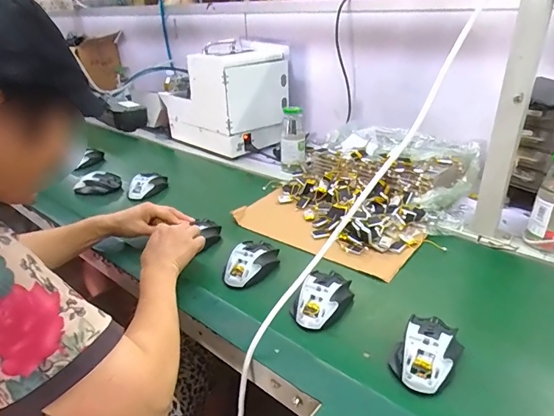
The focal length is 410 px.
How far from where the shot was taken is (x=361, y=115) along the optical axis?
1.123 meters

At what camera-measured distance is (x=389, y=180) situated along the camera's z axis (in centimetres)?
83.5

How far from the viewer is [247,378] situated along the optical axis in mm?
534

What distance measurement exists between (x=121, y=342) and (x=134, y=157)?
105.5 cm

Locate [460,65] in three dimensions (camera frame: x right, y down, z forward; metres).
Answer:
(0.460, -0.357, 1.025)

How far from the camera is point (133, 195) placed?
3.167 ft

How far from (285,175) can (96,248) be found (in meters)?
0.469

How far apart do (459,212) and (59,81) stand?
721 millimetres

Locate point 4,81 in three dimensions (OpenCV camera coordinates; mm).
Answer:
(-286, -132, 429)

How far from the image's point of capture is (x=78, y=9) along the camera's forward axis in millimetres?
1566

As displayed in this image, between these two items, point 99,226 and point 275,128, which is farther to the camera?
point 275,128

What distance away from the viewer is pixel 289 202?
89.3cm

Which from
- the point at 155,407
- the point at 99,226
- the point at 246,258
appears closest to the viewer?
the point at 155,407

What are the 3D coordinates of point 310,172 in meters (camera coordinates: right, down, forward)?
(0.082, -0.088, 1.004)

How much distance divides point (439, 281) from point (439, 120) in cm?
52.8

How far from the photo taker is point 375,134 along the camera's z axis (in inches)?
38.17

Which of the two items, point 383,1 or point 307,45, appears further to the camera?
point 307,45

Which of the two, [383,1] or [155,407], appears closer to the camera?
[155,407]

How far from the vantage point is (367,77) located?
3.469ft

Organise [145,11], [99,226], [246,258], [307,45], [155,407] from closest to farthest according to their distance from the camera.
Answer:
[155,407], [246,258], [99,226], [307,45], [145,11]

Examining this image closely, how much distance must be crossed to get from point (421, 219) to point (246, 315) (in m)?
0.383

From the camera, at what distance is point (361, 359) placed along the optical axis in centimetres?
52.3

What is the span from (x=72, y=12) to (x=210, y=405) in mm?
1467
